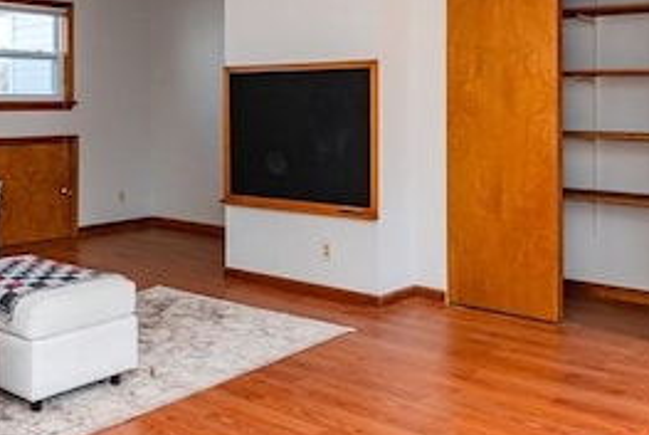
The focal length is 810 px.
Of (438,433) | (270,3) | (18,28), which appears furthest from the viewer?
(18,28)

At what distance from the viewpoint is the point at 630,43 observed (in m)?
5.27

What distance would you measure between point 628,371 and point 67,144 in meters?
4.93

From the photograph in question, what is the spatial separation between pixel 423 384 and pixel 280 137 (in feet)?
7.09

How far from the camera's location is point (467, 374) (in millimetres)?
4120

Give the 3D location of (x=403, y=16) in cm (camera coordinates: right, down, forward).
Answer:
(50, -130, 524)

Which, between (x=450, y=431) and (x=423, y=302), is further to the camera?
(x=423, y=302)

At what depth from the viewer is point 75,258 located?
633cm

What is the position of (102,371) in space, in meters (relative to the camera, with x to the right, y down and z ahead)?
(-0.97, 0.67, 3.55)

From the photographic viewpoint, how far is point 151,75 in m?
7.92

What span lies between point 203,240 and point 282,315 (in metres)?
2.55

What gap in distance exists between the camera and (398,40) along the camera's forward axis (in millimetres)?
5221

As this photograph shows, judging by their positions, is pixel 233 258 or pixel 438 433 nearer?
pixel 438 433

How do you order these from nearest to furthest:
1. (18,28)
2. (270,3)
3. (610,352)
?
1. (610,352)
2. (270,3)
3. (18,28)

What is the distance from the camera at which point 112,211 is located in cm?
771

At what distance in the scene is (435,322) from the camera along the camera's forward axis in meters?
5.02

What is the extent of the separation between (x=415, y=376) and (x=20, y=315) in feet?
6.05

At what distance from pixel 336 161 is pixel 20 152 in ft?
10.2

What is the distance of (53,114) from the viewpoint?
23.1ft

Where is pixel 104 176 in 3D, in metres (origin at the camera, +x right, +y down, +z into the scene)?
(-2.11, -0.38, 7.59)

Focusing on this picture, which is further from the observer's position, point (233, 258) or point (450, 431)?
point (233, 258)

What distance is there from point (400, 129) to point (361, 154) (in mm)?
337

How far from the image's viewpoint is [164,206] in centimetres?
799
